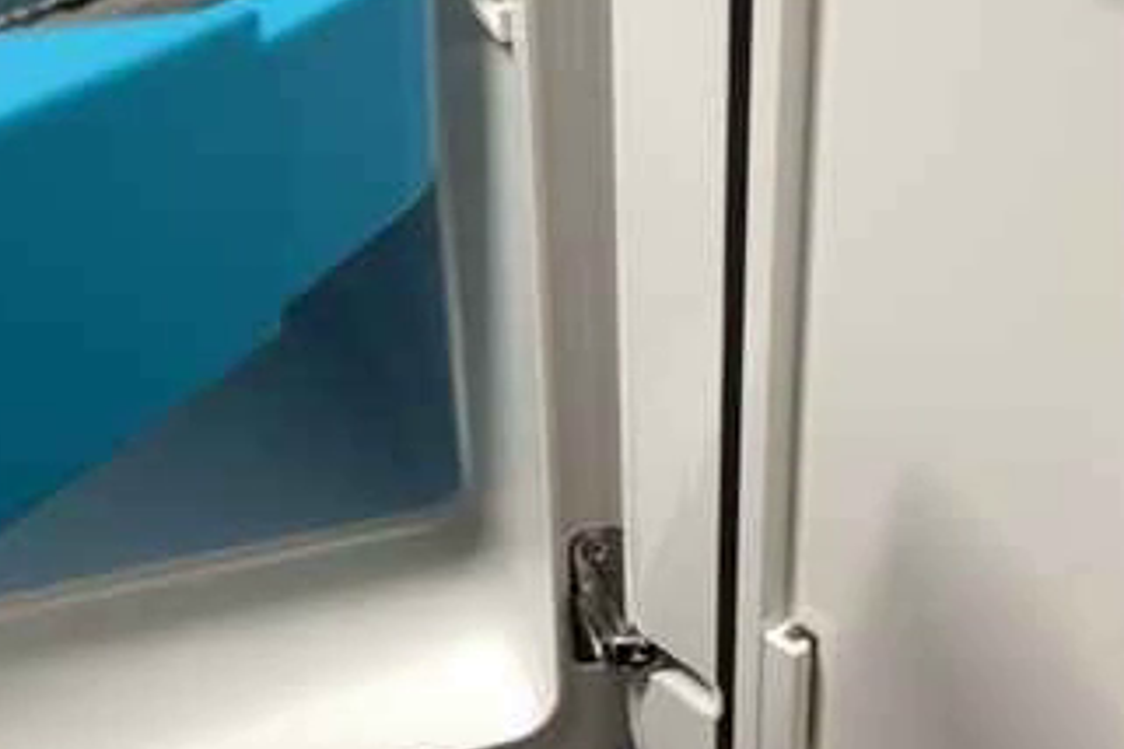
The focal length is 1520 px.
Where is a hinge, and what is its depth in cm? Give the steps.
Position in the image: (611, 638)
Endpoints: (574, 533), (628, 670)
Size in pixels = √((628 − 574)² + (670 − 533)²) = 147 px
Physical size ≈ 3.0 cm
Depth = focal length × physical size / size in pixels = 1520 × 3.0 / 147 = 31.0 cm
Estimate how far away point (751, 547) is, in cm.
27.4
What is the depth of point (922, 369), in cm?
23.6
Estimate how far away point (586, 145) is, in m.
0.28
